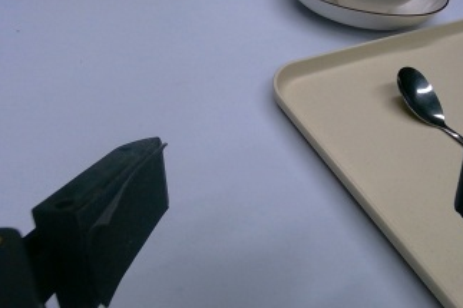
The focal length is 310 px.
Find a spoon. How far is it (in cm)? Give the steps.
Pixel: (419, 96)
Edges: (416, 116), (439, 101)
Size in the image = sqrt((439 - 416)^2 + (116 - 101)^2) = 27 px
True size: about 2.1 cm
Distance = focal length * true size / size in the image = 310 * 2.1 / 27 = 24.1 cm
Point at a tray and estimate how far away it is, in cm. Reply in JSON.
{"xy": [349, 129], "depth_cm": 21.8}
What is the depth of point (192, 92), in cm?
23.1
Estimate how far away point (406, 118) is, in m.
0.233
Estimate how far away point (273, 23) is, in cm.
31.4
